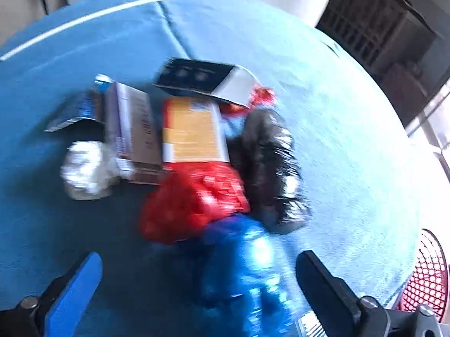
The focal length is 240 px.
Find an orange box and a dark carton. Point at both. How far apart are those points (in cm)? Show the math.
Orange box: pixel (192, 128), depth ≈ 19.8 cm
Dark carton: pixel (200, 80), depth ≈ 20.7 cm
Difference in the image plane ≈ 5.1 cm
Depth difference = 20.7 - 19.8 = 0.9 cm
Distance = √(difference in the image plane² + depth difference²) = √(5.1² + 0.9²) = 5.2 cm
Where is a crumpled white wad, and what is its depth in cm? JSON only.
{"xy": [86, 171], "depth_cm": 18.0}
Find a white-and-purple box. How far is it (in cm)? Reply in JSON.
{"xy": [135, 136], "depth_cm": 21.3}
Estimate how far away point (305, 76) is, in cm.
34.8
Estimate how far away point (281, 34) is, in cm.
41.8
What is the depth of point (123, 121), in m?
0.215
